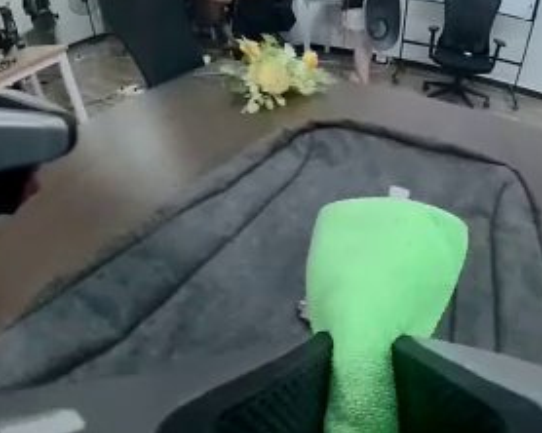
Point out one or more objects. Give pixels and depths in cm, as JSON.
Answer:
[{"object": "green cloth", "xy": [375, 272], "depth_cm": 9.9}]

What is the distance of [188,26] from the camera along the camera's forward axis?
4.279 feet

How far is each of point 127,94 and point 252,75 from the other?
9.422 ft

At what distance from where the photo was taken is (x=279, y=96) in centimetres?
55.9

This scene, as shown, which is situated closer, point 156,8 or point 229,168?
point 229,168

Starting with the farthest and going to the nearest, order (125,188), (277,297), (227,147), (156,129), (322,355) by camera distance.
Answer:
(156,129)
(227,147)
(125,188)
(277,297)
(322,355)

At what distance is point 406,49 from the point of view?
8.276 feet

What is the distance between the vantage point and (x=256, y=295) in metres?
0.21

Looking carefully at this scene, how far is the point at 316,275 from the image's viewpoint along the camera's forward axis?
11.3cm

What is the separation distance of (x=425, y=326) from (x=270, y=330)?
0.11 m

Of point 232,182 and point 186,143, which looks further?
point 186,143

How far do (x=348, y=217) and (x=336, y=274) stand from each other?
23 mm

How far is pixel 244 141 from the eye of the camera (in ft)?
1.48

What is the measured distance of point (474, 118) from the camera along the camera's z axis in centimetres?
43.6

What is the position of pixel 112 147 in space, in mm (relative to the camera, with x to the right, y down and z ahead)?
(-268, -108, 486)

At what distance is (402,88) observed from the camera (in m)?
2.35

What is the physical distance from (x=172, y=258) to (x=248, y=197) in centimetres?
8.8

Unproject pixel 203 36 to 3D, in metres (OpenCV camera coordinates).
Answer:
(-1.084, -2.510, 3.912)
